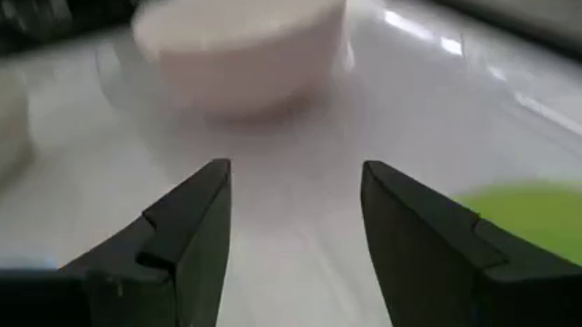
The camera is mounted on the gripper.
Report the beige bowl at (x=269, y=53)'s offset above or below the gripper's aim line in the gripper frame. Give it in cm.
2.6 centimetres down.
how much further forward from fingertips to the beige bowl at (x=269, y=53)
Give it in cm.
22.1 centimetres.
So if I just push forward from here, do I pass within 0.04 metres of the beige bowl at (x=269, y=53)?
Yes.
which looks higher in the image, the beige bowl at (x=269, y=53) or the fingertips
The beige bowl at (x=269, y=53).
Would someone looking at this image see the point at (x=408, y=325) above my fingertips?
No.
